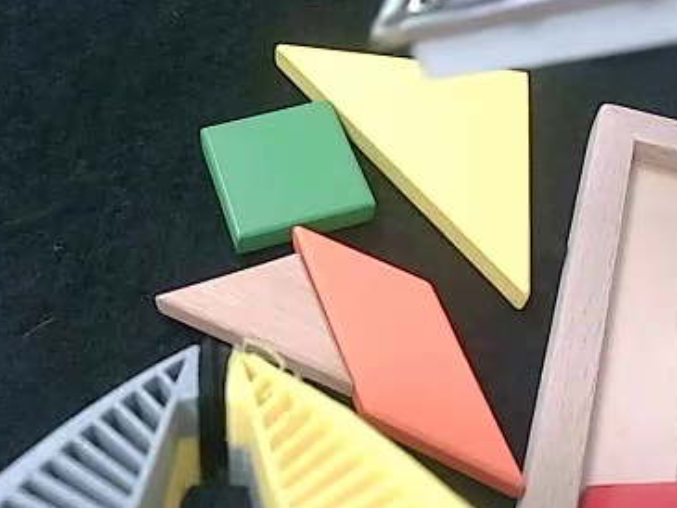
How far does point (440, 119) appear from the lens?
21.2cm

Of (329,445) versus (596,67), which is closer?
(329,445)

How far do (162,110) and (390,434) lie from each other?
104mm

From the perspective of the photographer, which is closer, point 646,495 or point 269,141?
point 646,495

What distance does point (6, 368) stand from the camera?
0.18 metres

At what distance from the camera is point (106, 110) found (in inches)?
8.53

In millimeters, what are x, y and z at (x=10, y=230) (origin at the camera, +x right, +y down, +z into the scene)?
(-79, -6, 196)

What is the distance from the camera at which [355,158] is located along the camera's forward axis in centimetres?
20.4

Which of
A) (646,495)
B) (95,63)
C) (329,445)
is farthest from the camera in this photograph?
(95,63)

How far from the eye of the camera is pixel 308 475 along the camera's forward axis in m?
0.10

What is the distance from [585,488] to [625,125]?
0.09 metres

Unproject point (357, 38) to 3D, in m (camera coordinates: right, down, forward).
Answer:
(0.005, -0.061, 0.234)

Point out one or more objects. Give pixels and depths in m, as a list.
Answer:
- plain wood triangle (256, 308): 0.185 m

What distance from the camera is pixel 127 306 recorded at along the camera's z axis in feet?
0.61

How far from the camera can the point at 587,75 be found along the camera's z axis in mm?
230

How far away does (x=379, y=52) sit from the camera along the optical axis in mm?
231

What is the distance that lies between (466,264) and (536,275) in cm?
1.6

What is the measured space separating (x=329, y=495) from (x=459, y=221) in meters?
0.11
